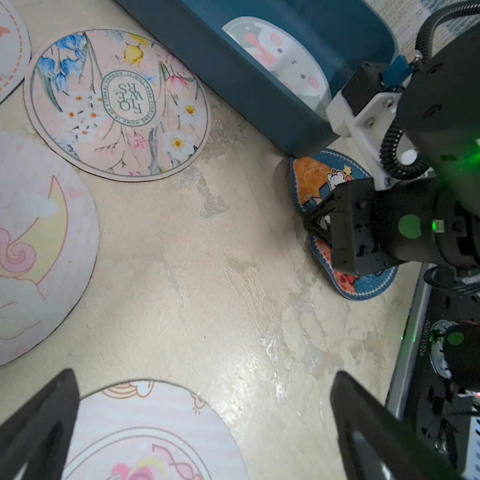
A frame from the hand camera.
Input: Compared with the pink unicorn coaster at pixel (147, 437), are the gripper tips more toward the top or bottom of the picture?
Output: top
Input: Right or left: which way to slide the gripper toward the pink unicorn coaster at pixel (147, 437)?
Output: left
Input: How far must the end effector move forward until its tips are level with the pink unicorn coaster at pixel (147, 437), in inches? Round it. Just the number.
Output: 2
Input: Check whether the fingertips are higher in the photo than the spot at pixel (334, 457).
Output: yes
